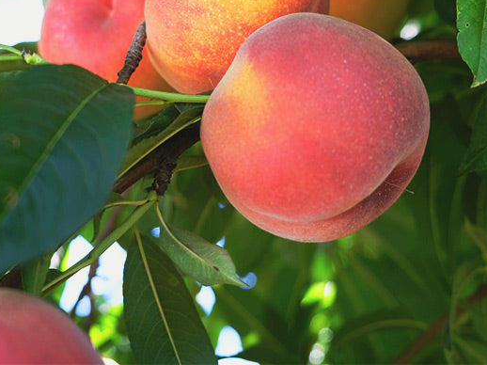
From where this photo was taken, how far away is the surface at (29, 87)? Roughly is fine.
~31 cm.
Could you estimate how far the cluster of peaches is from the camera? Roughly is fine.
~34 cm.
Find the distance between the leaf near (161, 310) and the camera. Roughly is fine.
~37 cm.
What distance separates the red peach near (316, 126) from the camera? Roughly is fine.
~32 cm.
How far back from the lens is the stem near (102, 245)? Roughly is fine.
~35 cm.
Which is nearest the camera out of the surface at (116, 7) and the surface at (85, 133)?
The surface at (85, 133).
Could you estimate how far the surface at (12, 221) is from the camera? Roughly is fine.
~27 cm.
